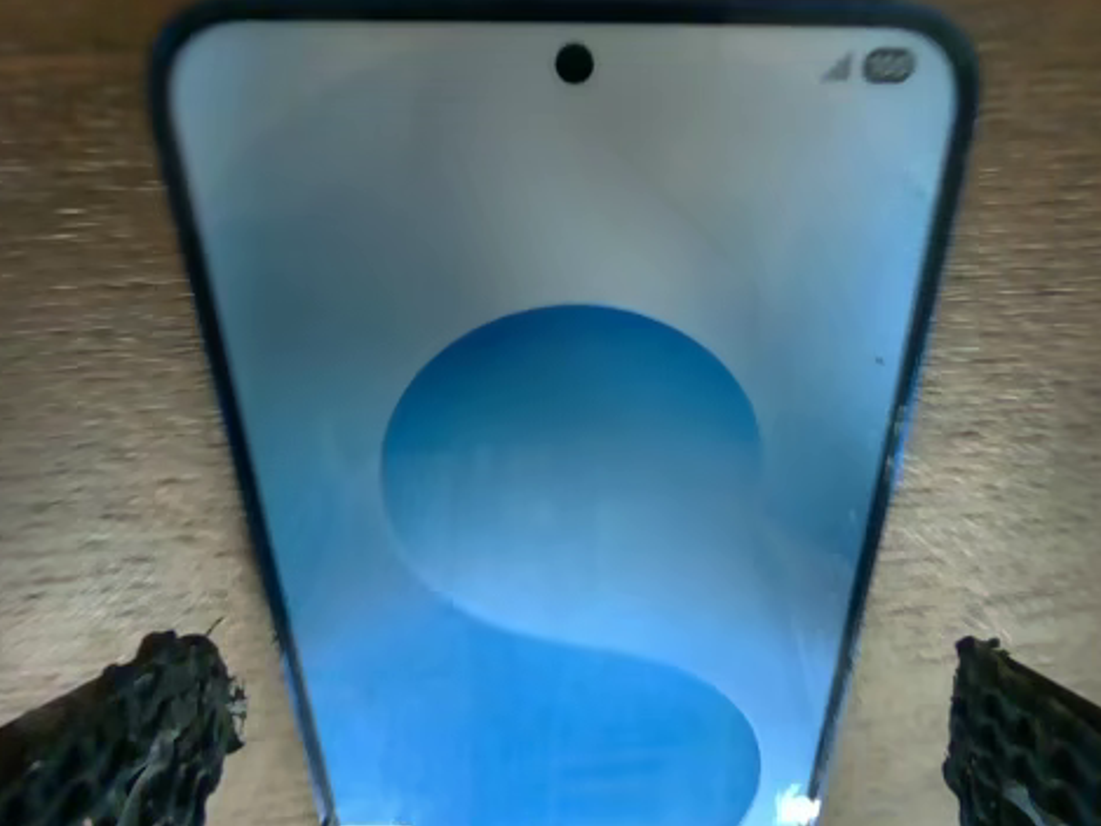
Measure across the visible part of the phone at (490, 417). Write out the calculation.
True size ≈ 8.2 cm
Opposite edges: (226, 417), (904, 417)
Size in the image = 904 − 226 = 678 px
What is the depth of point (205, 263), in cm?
8.0
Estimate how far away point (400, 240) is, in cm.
7.8
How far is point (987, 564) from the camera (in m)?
0.11
